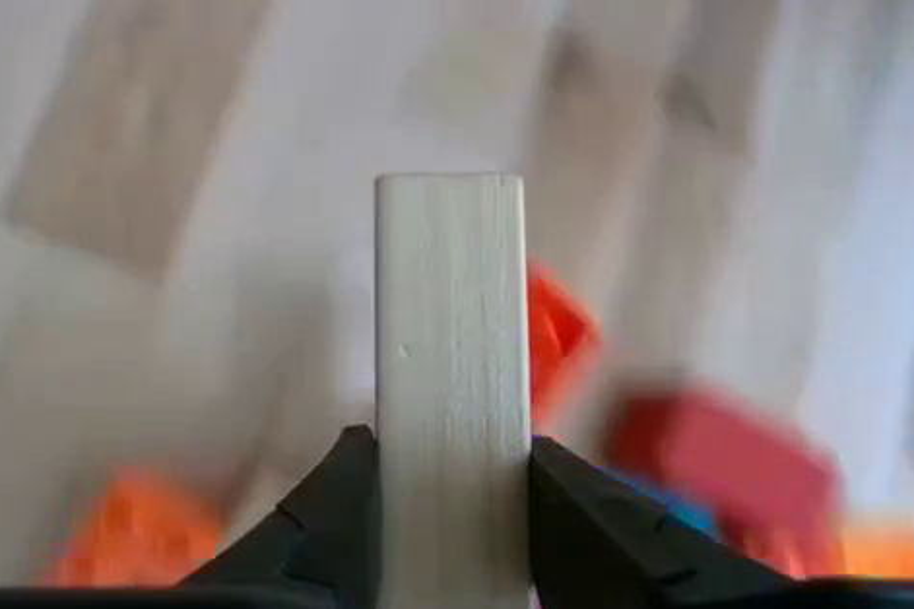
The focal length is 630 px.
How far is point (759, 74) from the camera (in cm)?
22.6
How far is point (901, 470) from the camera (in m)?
0.230
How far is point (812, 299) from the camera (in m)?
0.226
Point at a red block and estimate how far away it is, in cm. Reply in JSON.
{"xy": [689, 439], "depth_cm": 17.9}
